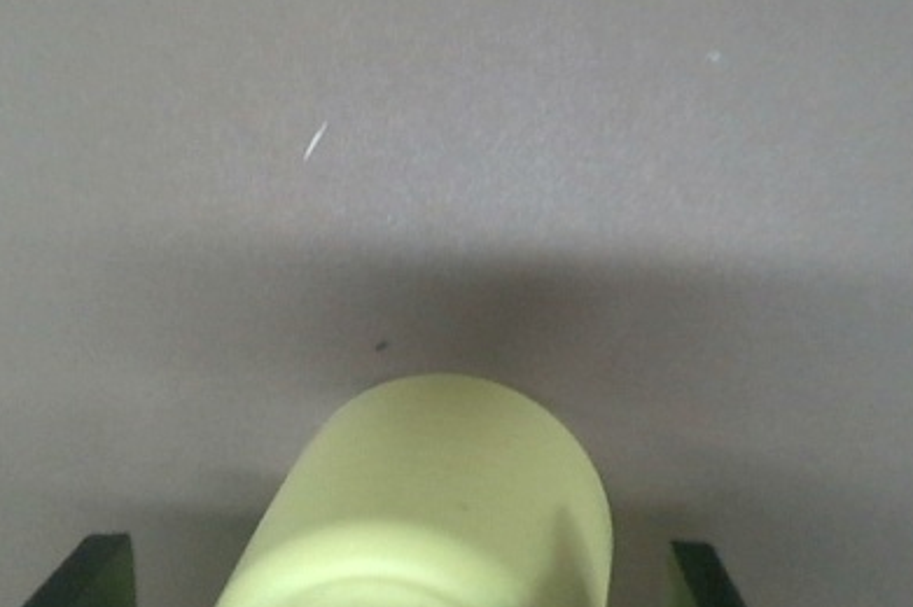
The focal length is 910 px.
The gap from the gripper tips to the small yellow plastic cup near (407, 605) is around 0.04 metres.
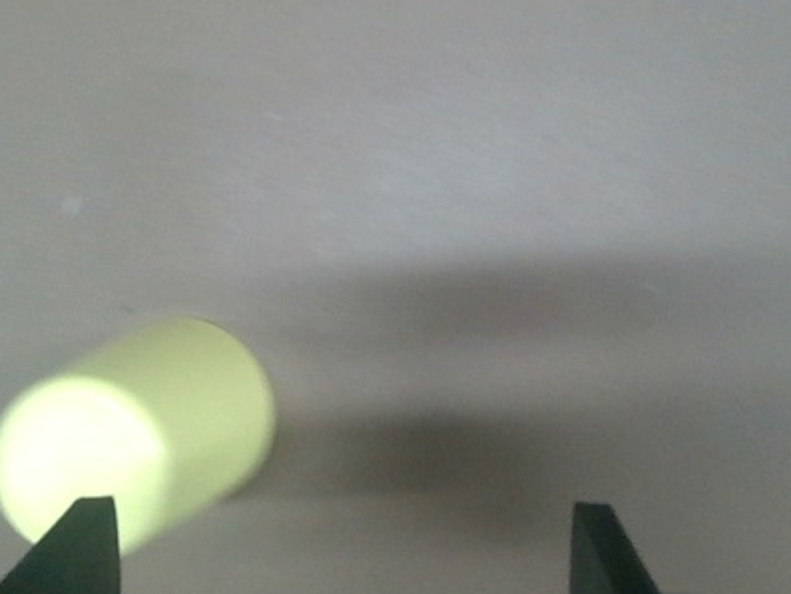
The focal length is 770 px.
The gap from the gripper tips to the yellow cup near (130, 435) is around 0.09 metres.
